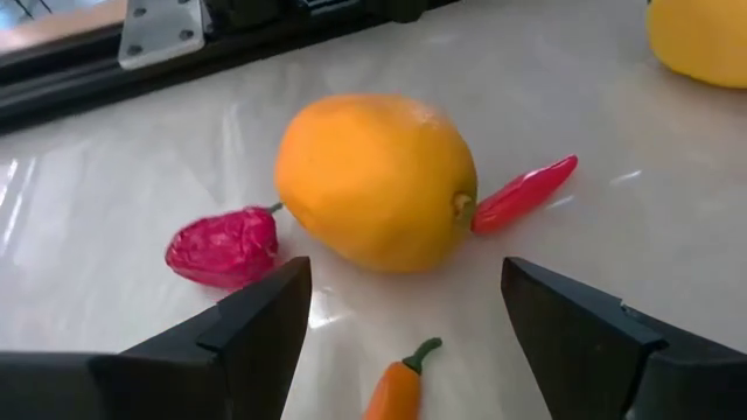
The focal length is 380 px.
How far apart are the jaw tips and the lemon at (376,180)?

approx. 1.2 inches

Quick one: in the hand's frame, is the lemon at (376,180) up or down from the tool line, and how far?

1.1 inches up

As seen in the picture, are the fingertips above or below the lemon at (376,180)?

below

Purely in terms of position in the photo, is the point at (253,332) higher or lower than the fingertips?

lower

